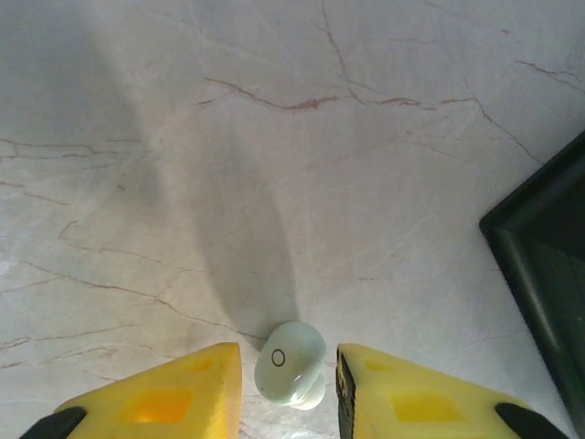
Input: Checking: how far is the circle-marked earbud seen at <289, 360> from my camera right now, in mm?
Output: Approx. 100 mm.
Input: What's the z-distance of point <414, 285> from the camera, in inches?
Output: Approx. 4.8 in.
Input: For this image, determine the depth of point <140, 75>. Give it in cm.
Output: Approx. 7.6 cm.
